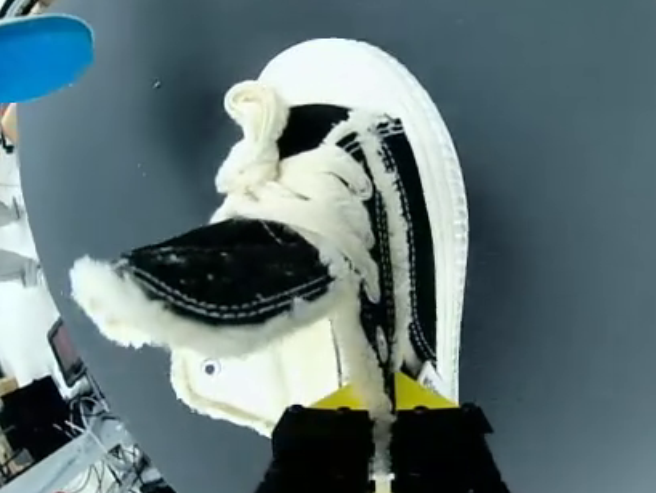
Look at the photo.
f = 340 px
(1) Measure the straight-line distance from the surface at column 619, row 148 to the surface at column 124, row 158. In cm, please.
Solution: 37.5
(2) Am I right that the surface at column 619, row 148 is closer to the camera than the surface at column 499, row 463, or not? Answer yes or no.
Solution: yes
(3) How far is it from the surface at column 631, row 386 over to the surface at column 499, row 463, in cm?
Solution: 12.1
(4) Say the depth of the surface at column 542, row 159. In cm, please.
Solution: 17.5
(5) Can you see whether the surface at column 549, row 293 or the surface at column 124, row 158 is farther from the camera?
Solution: surface at column 124, row 158
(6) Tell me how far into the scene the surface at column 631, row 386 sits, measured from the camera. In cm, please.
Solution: 16.3
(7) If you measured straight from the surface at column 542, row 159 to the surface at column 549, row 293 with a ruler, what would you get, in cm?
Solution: 8.5
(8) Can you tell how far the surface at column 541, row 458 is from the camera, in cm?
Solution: 18.0
